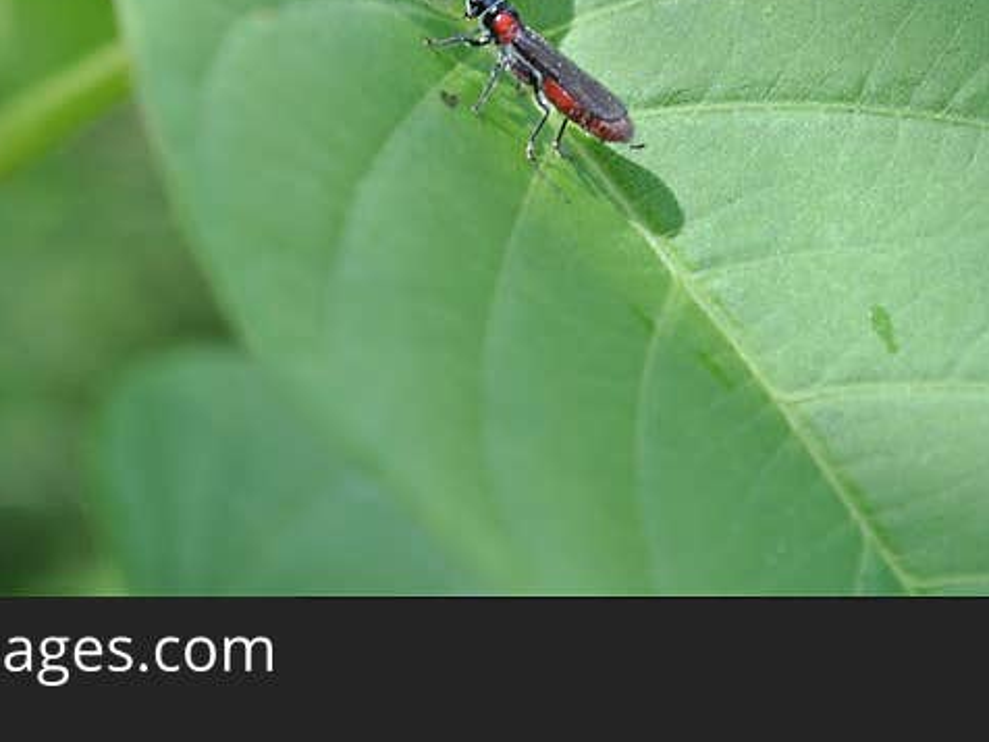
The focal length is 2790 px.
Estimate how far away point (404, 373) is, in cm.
11.6
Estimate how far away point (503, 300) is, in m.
0.124
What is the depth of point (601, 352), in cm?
12.7
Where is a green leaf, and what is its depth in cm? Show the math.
Pixel: (246, 493)
Opposite edges: (104, 422), (462, 589)
Apparent span = √((462 − 104)² + (589 − 422)²) = 395 px
Real span ≈ 2.8 cm
Depth = focal length × real span ÷ apparent span = 2790 × 2.8 ÷ 395 = 19.8 cm
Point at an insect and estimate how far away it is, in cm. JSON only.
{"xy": [526, 44], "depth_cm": 14.4}
